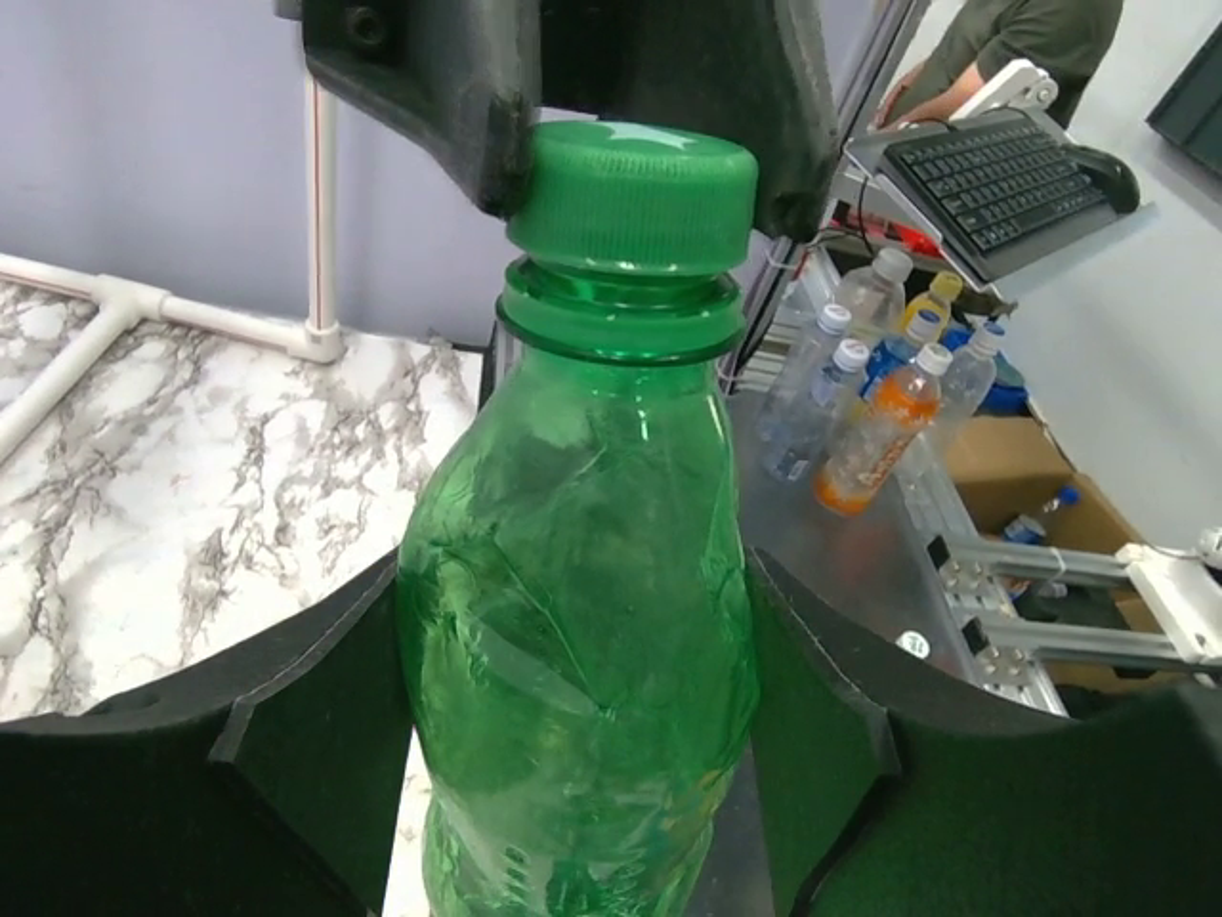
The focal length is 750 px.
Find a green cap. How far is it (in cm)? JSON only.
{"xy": [631, 199], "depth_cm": 8.2}
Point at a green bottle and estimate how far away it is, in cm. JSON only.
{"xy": [575, 621], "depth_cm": 10.3}
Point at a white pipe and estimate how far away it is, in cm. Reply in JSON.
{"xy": [23, 415], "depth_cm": 63.5}
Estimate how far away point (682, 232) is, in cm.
8.4
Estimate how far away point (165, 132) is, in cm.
72.8
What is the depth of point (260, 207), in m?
0.791
